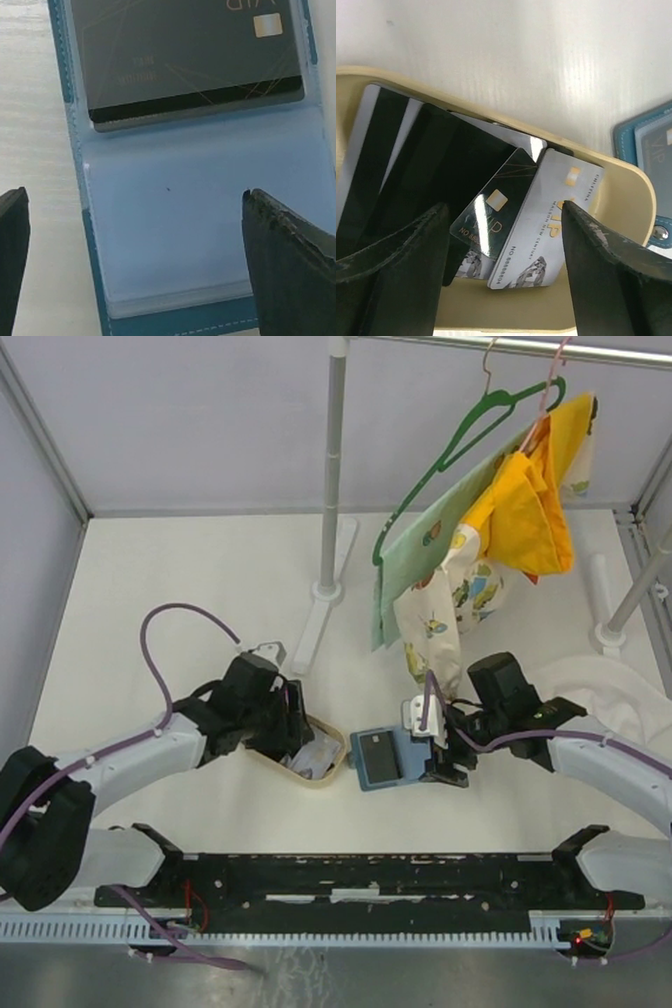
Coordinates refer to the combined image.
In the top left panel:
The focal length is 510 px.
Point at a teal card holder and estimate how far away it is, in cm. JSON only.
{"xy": [186, 211], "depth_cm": 19.3}
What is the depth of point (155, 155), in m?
0.19
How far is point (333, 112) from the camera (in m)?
0.21
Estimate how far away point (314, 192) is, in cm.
19.7
